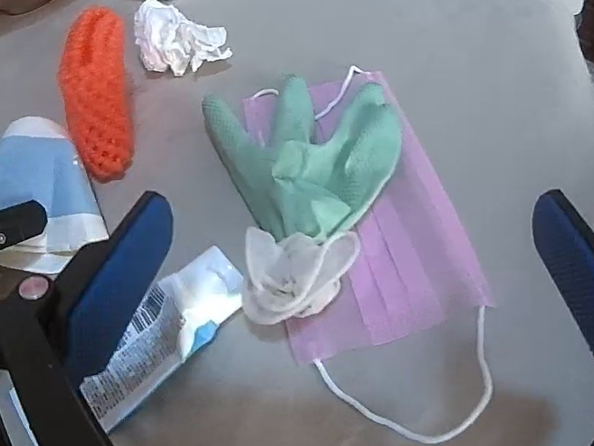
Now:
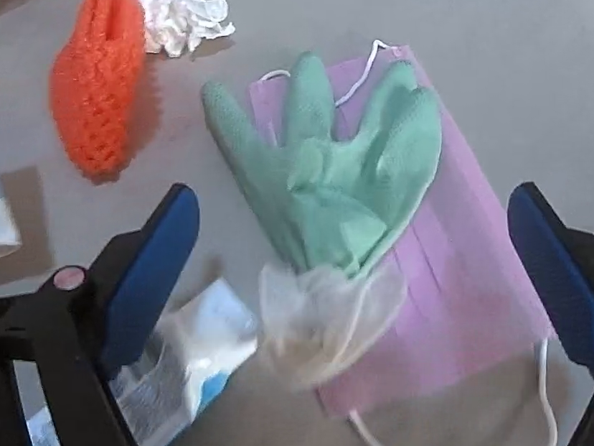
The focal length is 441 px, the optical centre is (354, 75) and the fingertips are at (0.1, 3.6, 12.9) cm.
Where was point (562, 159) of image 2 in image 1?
[510, 165]
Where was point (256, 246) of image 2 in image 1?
[244, 227]
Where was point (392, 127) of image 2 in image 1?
[359, 134]
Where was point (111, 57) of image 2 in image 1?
[113, 72]
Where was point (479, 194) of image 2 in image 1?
[430, 188]
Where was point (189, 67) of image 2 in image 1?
[191, 84]
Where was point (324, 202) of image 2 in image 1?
[300, 189]
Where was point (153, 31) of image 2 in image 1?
[161, 52]
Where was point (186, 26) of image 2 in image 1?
[190, 49]
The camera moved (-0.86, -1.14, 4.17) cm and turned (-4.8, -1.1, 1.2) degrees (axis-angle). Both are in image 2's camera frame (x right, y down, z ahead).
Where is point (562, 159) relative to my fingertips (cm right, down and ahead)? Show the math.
Match in image 1: (510, 165)
Lens distortion: too large to triangulate
Depth by eye: about 18.5 cm
Right of the camera: about 9.6 cm
Down from the camera: about 3.9 cm
Offset = (right, down, depth) - fingertips = (9.6, 3.9, 18.5) - (0.1, 3.6, 12.9) = (9.5, 0.3, 5.6) cm
Between the fingers? no
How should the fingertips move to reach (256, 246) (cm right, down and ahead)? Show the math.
Match in image 1: (244, 227)
Lens distortion: large, but it has little effect on this depth
Without the rotation = (244, 227) rotated by (4.8, 1.1, -1.2) degrees = (258, 188)
Parallax in y = 188 - 246 = -58 px
Pixels from centre = 188 - 75 = 113 px
Depth = (focal length * move down - pixels from centre * move ahead) / parallax = (441 * (-1.14) - 113 * 4.17) / (-58) = (-502.74 - 471.21) / (-58) = -973.95 / (-58) = 16.8 cm
Right of the camera: about -4.0 cm
Down from the camera: about 7.0 cm
Offset = (right, down, depth) - fingertips = (-4.0, 7.0, 16.8) - (0.1, 3.6, 12.9) = (-4.1, 3.4, 3.9) cm
Between the fingers? no
